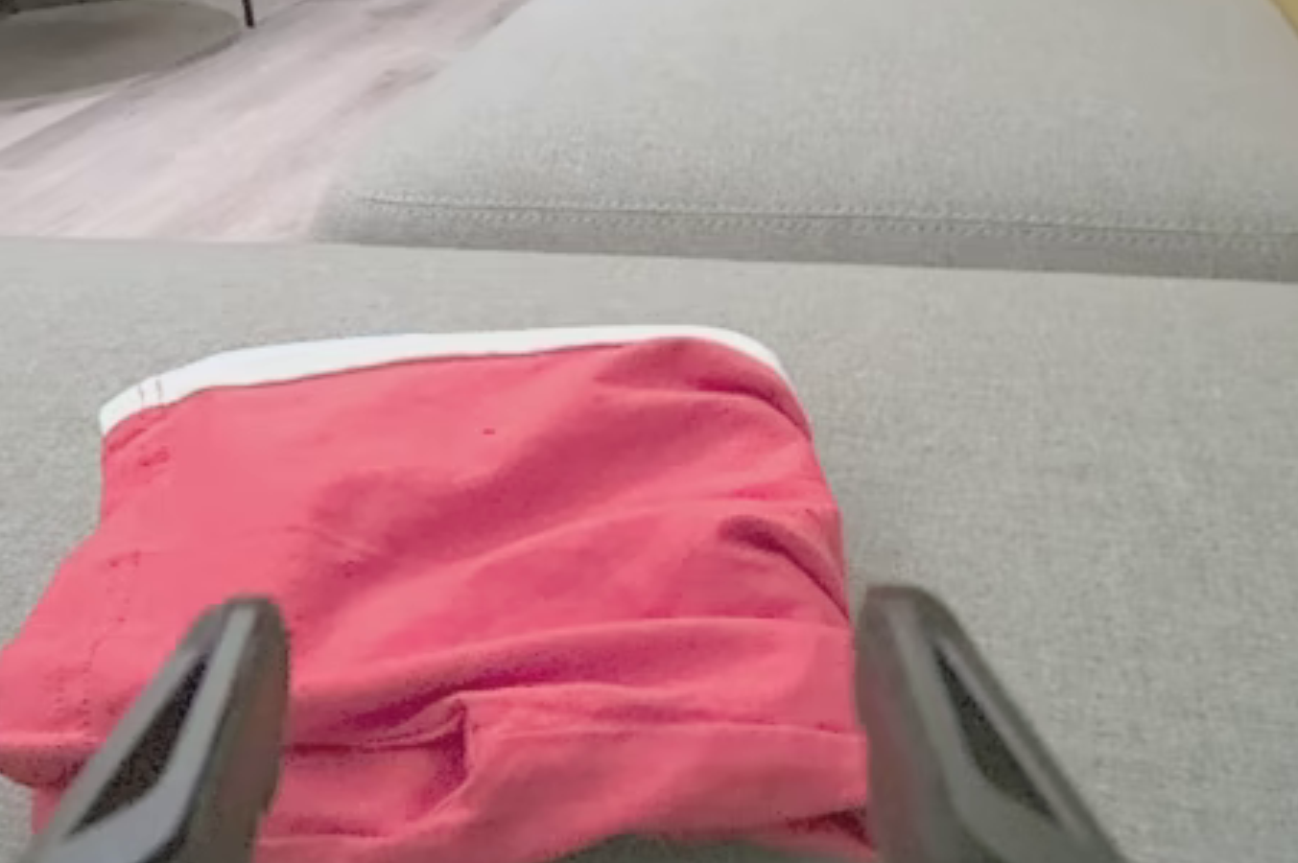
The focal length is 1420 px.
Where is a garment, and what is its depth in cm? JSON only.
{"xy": [525, 507], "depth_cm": 29.9}
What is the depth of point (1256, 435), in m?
0.36
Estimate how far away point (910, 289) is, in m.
0.48
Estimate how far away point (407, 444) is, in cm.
30.8
